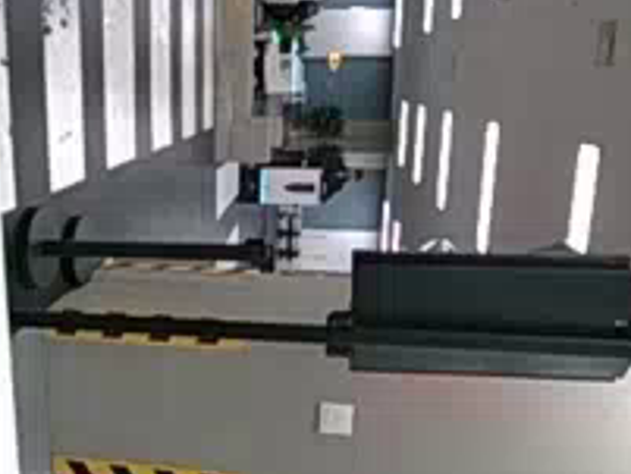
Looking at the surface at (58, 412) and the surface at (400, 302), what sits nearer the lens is the surface at (400, 302).
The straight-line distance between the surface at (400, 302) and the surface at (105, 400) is 1.42 metres.
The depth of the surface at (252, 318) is 2.68 metres.
